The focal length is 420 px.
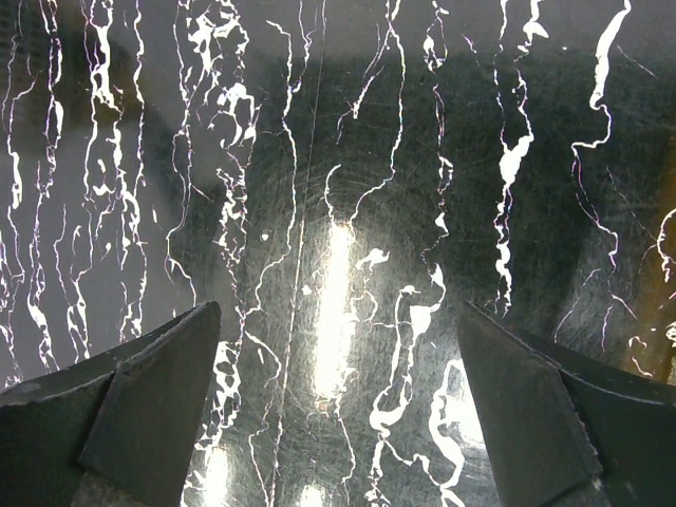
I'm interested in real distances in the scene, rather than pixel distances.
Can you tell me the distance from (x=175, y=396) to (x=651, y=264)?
0.773ft

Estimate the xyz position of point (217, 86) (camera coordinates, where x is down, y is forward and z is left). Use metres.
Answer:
(-0.124, 0.296, 0.090)

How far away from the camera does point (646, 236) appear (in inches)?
8.48

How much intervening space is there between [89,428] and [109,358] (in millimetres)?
23

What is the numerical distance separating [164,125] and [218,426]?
24.1cm

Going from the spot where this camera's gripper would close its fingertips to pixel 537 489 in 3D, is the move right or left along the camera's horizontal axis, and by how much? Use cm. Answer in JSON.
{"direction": "right", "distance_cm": 4.5}

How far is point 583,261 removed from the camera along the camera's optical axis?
227 mm

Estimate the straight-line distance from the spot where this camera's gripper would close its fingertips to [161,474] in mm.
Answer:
73

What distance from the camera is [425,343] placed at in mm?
264

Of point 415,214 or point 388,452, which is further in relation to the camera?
point 388,452

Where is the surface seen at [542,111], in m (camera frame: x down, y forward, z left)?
(-0.081, 0.226, -0.110)

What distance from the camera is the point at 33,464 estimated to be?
0.060 meters

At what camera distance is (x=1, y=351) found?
0.420m

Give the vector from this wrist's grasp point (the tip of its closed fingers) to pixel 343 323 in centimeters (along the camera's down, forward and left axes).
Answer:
(2.5, 13.3, -0.3)

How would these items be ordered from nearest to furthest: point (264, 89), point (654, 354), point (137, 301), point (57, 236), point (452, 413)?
1. point (654, 354)
2. point (452, 413)
3. point (264, 89)
4. point (137, 301)
5. point (57, 236)

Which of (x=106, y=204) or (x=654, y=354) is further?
(x=106, y=204)

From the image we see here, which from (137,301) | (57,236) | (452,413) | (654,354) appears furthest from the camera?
(57,236)

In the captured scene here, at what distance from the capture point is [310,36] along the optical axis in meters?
0.268

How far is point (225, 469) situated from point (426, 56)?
33.8 cm

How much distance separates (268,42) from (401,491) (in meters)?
0.319

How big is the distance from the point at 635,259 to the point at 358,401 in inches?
7.39

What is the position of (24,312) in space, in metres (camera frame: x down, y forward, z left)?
(0.053, 0.401, 0.311)

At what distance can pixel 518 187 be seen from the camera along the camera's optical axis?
0.770ft

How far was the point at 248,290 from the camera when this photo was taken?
306mm

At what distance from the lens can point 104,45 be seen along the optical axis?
0.330 meters

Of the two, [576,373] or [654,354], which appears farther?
[654,354]

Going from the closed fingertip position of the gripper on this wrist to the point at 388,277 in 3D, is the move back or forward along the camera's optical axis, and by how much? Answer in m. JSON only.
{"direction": "forward", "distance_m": 0.118}
